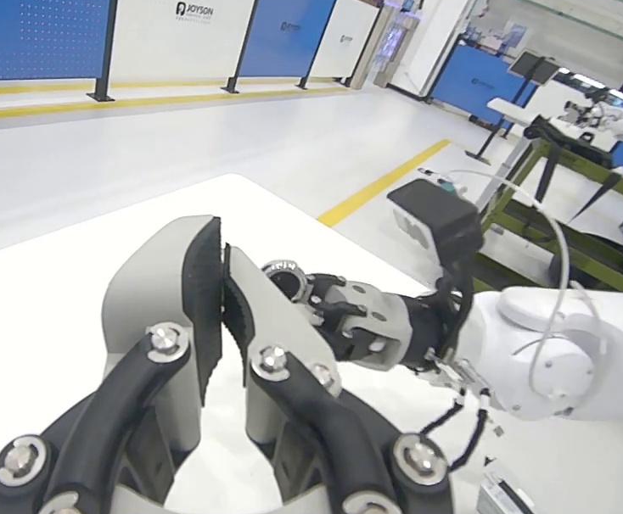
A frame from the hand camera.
Point (121,71) is how far from the camera? Round it.
Answer:
242 cm
So how far away from us is point (60,86) in this picture? Round it.
Answer:
213 cm
Could you estimate how far point (16,270) is from the camera? Round it.
Answer:
42 cm
Check whether the distance from the camera to point (155,105) exceeds 600 cm. Answer yes or no.
Answer:
No
Which lies at the greater depth: point (241,187) or point (342,340)?
Answer:
Point (241,187)
In this picture, how far from the camera is point (9,243)? Round it.
Answer:
119 cm
how far away is point (121,71) from point (155,105)
Round it.
Answer:
30 cm
